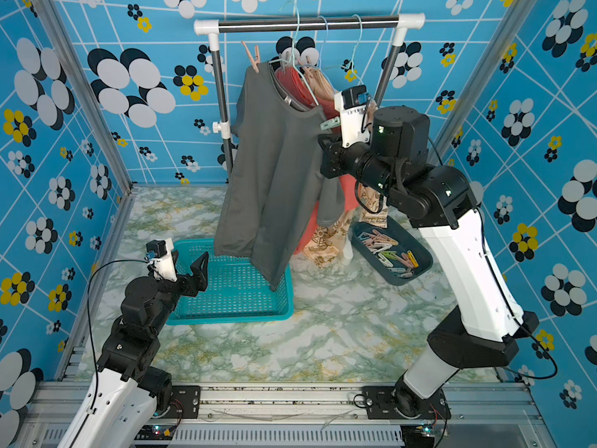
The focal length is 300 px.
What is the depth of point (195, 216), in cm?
114.1
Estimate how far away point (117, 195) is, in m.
1.216
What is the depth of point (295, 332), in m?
0.866
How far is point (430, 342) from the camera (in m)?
0.499
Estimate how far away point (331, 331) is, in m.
0.864
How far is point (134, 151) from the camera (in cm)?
115.0
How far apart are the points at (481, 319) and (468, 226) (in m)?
0.132
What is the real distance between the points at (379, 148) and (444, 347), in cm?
33.1
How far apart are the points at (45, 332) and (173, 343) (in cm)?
33.9
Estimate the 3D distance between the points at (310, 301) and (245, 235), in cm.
28.2
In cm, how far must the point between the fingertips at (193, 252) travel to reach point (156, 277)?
10.6
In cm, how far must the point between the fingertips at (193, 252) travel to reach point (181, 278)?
10.8
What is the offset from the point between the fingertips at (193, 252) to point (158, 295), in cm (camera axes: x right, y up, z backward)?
-2.2, -4.9, 19.7
